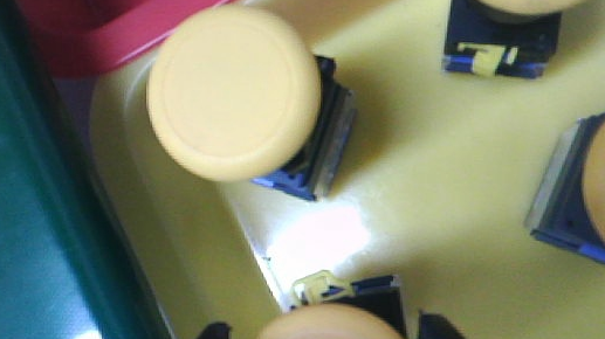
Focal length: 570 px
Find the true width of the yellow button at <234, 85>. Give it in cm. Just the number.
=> 3.8
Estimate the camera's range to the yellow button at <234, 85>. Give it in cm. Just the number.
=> 12.2
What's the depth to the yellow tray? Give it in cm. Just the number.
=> 19.0
